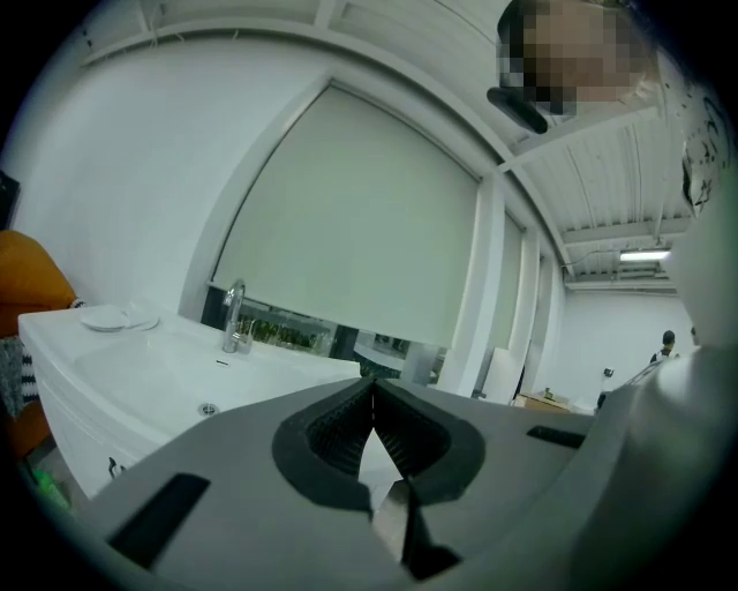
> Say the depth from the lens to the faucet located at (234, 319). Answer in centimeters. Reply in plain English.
It's 48.7 cm away.
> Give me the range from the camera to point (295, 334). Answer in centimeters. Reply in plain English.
It's roughly 128.3 cm from the lens.
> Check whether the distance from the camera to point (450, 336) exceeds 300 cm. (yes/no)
no
